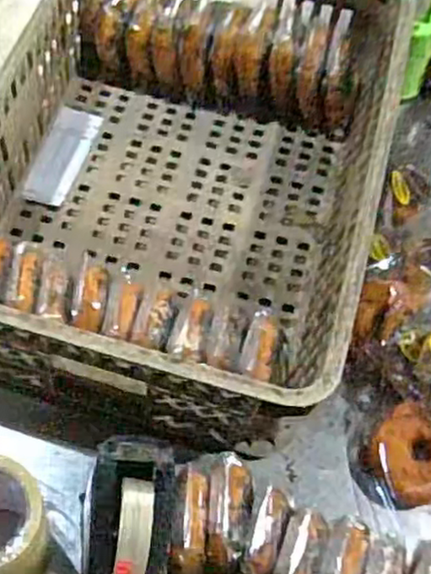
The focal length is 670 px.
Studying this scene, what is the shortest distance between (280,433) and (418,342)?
0.17 m

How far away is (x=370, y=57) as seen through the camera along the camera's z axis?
3.148 feet

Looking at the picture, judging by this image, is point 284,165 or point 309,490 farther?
point 284,165

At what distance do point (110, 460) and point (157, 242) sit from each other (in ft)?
1.11

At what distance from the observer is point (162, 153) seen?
0.92 m

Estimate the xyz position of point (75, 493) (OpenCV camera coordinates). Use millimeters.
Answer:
(-137, 203, 631)

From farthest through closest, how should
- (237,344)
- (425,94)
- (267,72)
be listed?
(425,94) → (267,72) → (237,344)

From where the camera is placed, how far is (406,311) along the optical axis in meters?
0.76

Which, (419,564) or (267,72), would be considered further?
(267,72)

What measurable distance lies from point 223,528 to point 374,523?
19.8 cm

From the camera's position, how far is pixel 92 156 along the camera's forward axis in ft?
2.95

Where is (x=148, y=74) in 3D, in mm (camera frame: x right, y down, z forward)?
(-94, -272, 953)

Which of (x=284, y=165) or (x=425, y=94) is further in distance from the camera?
(x=425, y=94)

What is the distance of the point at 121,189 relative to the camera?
2.875 feet

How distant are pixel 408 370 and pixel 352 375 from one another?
2.42 inches

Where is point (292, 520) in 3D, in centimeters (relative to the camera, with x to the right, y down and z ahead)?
(6.8, 20.5, 58.1)

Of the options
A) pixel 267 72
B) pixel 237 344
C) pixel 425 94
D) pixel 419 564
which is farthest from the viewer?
pixel 425 94

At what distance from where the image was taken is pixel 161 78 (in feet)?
3.13

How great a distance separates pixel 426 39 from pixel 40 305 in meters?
0.64

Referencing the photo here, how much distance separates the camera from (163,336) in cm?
65.6

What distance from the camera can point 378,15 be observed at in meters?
0.95

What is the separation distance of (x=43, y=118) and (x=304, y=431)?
513 mm

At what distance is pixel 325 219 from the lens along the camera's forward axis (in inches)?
35.04
